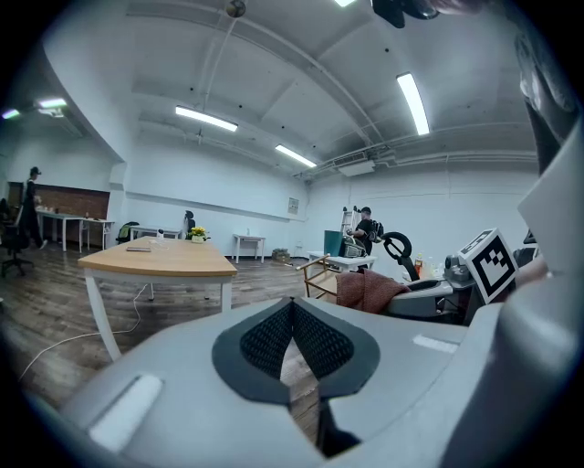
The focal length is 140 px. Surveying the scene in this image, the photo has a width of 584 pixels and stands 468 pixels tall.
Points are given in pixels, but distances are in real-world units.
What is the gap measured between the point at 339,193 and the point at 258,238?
2826 millimetres

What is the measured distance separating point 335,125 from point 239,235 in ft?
11.65

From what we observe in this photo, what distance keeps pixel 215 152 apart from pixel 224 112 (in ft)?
4.24

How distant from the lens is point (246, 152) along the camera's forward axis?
10.724ft

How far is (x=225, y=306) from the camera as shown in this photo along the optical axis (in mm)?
648

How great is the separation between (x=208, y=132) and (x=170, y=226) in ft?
7.97

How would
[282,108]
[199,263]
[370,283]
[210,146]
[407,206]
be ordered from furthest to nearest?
[210,146] → [407,206] → [282,108] → [199,263] → [370,283]

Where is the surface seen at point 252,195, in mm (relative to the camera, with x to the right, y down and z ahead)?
(-1149, -1079, 3910)

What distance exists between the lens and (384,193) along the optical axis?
10.013ft

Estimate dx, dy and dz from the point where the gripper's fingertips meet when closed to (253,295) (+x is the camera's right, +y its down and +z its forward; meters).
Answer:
(-0.556, 0.873, 1.736)

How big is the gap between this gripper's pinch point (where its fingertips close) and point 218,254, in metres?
1.02

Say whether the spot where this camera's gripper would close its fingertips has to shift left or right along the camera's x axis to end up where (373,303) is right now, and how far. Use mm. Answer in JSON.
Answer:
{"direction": "right", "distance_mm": 114}

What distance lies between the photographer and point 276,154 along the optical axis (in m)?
3.75

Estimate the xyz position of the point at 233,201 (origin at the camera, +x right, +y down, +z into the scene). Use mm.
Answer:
(-1605, -833, 3596)

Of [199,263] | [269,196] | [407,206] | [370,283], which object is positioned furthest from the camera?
[269,196]

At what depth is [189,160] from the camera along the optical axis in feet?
8.98

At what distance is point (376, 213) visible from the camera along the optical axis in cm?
321.6

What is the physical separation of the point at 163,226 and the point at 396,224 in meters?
5.55

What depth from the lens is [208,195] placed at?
3.17 meters

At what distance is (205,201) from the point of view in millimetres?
3149

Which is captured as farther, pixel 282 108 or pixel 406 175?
pixel 406 175

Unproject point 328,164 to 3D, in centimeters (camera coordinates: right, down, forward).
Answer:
(111.6, -205.0, 385.4)

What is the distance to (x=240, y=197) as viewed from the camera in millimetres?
3703

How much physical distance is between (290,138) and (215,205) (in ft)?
8.39

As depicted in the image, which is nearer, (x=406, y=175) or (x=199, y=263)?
(x=199, y=263)

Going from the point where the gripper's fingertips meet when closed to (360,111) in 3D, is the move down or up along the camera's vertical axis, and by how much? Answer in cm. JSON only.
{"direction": "up", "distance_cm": 225.9}

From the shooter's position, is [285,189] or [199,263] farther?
[285,189]
